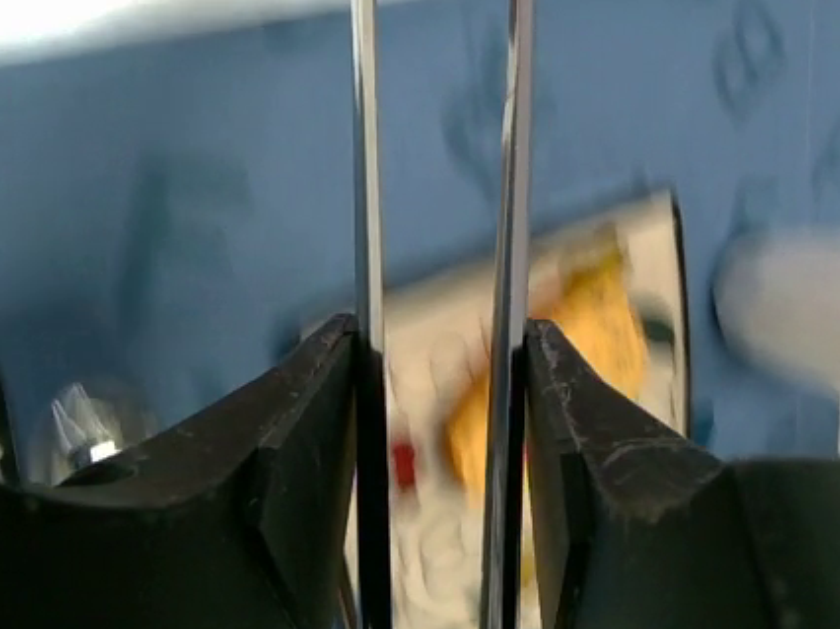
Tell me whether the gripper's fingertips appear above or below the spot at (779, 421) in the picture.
In the picture, the gripper's fingertips are above the spot at (779, 421).
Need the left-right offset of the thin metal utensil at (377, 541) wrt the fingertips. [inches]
0.4in left, approximately.
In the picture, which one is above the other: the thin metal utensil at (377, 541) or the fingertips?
In the picture, the fingertips are above the thin metal utensil at (377, 541).
